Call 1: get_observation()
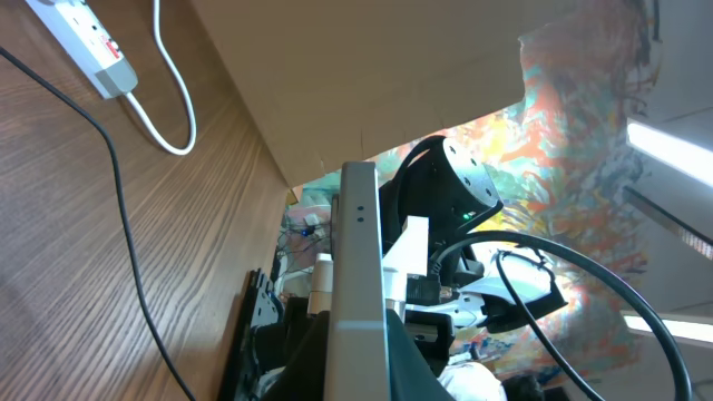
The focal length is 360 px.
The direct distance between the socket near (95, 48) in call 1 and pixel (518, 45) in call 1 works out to 80cm.
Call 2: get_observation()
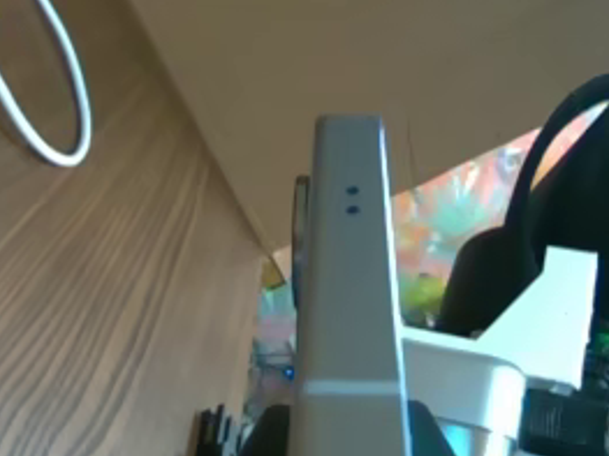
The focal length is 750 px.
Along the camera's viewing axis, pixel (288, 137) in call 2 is 93cm out.
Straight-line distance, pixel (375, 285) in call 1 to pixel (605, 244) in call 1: 347cm.
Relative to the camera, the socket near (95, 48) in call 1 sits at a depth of 40cm.
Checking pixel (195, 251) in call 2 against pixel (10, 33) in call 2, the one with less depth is pixel (10, 33) in call 2.
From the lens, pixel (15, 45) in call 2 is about 56cm away.
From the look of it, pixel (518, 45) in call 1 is 82cm from the camera.
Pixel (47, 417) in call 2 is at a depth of 44cm.
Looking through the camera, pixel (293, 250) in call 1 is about 252cm away.
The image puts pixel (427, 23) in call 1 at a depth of 78cm.
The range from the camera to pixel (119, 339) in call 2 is 54cm.
